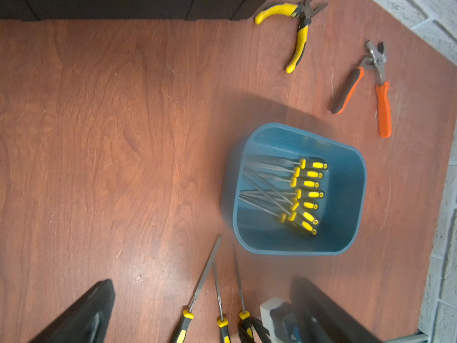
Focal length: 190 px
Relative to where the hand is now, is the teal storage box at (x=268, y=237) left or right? right
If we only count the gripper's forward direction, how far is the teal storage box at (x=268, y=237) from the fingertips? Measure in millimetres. 167 mm
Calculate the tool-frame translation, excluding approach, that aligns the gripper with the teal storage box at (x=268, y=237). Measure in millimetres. right 101 mm, then down 128 mm
